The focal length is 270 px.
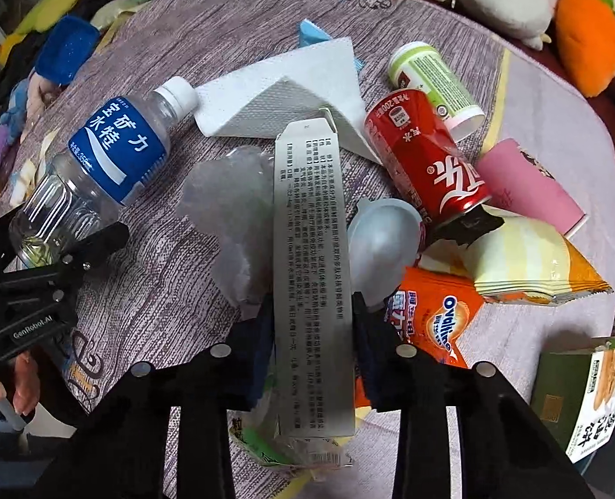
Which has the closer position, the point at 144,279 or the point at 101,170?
the point at 101,170

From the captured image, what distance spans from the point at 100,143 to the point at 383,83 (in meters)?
0.24

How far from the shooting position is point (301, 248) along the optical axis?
0.11 m

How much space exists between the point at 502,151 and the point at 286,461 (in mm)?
240

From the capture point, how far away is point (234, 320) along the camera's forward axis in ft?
0.57

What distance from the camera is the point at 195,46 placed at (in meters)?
0.25

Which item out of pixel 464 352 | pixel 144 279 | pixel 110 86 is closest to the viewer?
pixel 464 352

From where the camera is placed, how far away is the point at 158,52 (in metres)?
0.26

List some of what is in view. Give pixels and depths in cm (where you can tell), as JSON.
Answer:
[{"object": "green box", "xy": [581, 394]}, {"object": "white napkin", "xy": [291, 92]}, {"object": "long flattened carton", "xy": [313, 249], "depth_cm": 11.0}, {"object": "plastic spoon", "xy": [383, 245]}, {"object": "orange Ovaltine packet", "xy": [440, 324], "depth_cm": 12.5}, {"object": "green-white bottle", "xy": [436, 79], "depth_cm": 16.3}]

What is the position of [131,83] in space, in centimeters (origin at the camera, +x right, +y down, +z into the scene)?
(-23.8, -21.7, 25.0)

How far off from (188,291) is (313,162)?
0.419ft

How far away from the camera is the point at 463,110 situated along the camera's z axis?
0.16 meters

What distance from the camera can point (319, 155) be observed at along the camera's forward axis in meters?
0.12

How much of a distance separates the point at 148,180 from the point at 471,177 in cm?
19.7

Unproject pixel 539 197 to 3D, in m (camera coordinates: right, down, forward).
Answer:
(0.149, -0.031, 0.123)

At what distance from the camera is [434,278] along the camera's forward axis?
12.9cm

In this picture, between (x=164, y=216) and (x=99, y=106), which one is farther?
(x=99, y=106)

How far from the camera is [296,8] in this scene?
260 millimetres
